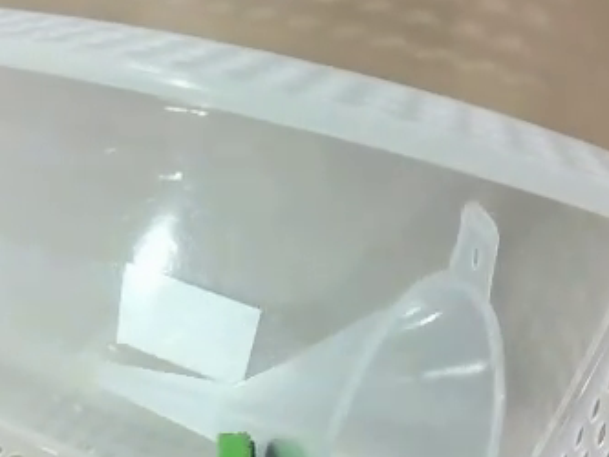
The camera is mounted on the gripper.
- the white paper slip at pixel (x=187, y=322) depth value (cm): 23.2
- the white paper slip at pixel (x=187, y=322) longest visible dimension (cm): 5.1
